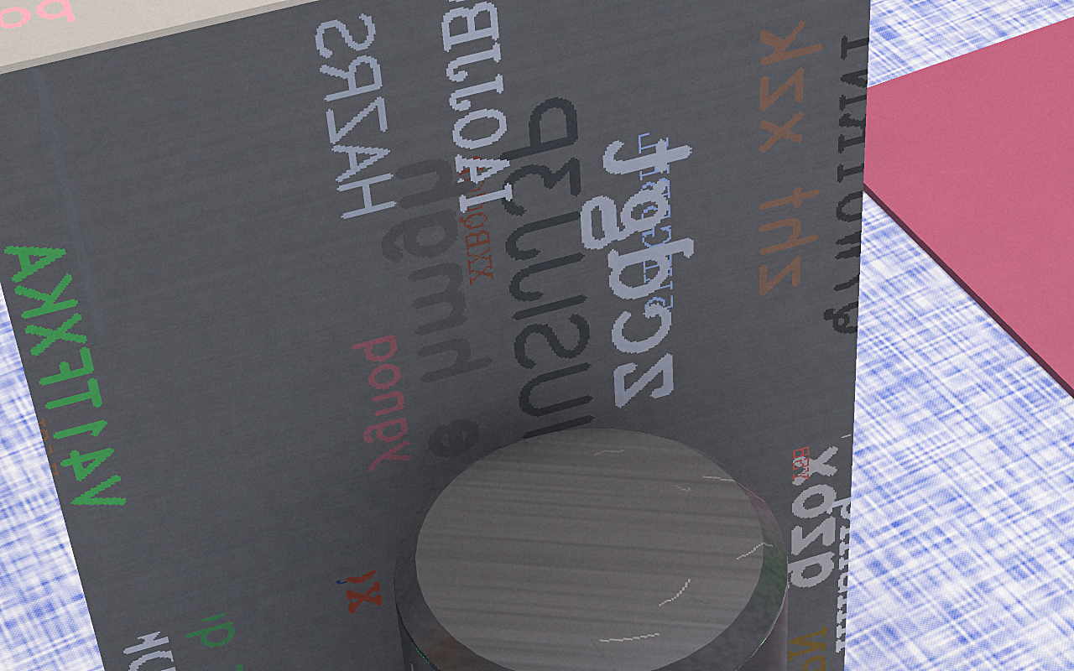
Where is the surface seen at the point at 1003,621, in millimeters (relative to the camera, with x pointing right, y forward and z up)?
(106, 538, -65)

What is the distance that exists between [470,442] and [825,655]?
4.50 inches

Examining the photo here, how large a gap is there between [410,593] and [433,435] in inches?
1.71

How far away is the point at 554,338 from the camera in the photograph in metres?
0.422

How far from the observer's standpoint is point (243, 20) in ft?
1.182

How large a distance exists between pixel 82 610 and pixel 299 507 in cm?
14.9

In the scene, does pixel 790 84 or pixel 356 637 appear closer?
pixel 790 84

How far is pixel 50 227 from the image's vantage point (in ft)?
1.221

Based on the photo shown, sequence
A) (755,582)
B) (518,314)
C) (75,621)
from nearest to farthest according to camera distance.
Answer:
(755,582) < (518,314) < (75,621)

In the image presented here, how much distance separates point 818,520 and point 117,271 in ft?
0.535

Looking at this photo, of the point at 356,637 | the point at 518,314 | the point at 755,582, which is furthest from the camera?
the point at 356,637

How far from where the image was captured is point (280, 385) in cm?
40.8

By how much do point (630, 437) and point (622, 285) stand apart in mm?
27

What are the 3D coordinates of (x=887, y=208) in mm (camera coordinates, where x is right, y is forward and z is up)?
(96, 651, 35)

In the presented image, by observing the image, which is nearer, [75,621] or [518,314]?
[518,314]

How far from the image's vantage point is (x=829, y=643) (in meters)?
0.502

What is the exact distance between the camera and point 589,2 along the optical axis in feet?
1.244

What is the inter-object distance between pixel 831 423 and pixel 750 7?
0.333ft

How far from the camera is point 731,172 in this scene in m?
0.411

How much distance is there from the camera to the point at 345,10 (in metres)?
0.365

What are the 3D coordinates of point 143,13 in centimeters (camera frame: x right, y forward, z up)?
(-6.0, 36.1, 4.9)

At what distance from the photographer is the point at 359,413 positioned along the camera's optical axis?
1.370 ft
